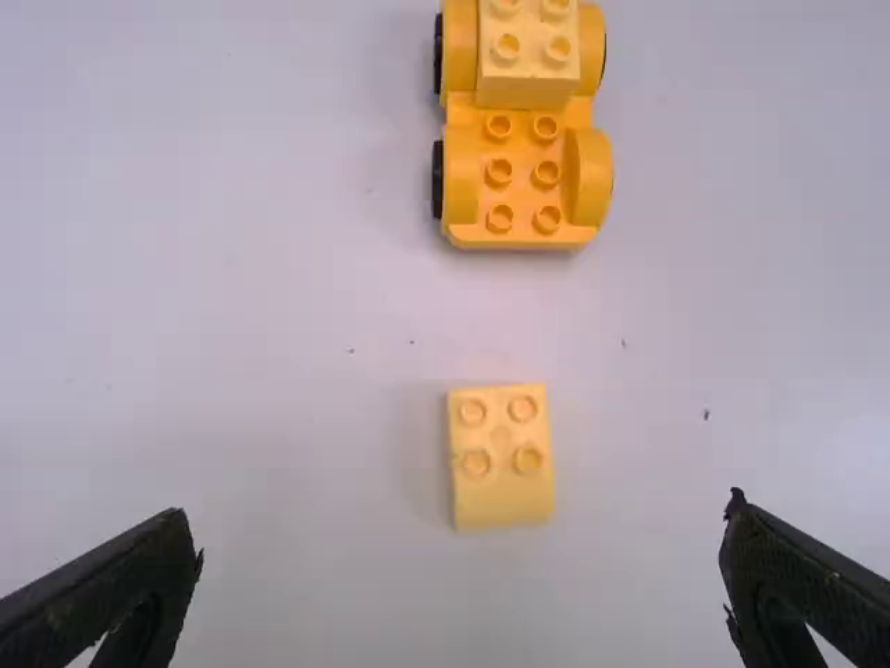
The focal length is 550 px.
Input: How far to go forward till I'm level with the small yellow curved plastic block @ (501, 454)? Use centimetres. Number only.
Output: 6.9
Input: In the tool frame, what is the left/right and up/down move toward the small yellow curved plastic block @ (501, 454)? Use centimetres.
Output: right by 1.4, down by 3.6
